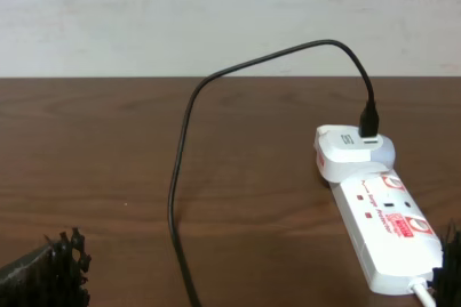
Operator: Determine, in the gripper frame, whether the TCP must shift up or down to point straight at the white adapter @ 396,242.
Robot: Down.
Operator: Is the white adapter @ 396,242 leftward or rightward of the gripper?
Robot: Right.
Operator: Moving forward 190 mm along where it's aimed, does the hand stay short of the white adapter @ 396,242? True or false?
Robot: False.
